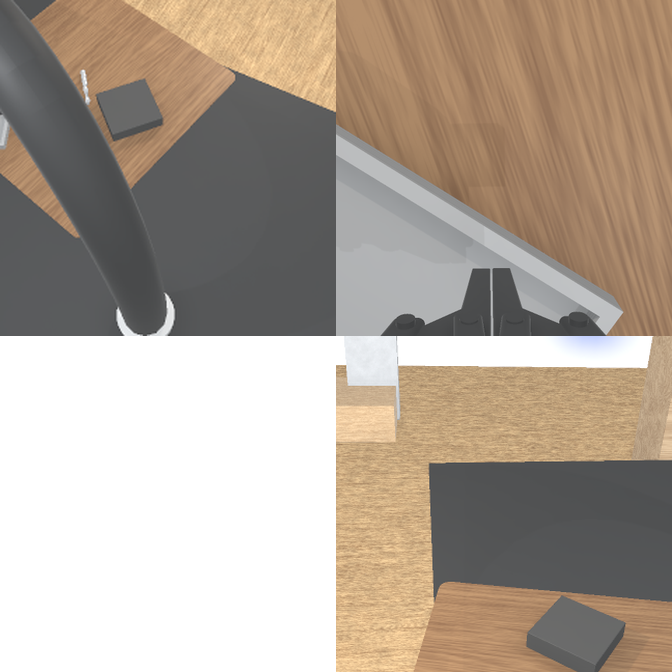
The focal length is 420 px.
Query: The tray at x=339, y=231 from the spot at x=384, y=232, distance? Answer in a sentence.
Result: It comes to 1.8cm.
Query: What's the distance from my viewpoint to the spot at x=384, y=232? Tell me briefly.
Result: Estimated at 16.9cm.
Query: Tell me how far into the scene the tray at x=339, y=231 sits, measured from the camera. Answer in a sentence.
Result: The depth is 16.8cm.
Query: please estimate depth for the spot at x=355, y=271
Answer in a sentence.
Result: It's roughly 17.1cm from the lens.
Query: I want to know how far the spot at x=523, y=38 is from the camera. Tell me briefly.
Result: 16.1cm.
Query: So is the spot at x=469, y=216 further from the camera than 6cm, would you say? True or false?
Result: True.
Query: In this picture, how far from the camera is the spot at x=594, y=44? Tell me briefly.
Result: Maybe 16.3cm.
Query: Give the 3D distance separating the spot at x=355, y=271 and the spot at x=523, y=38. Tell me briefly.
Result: Somewhere around 11.6cm.
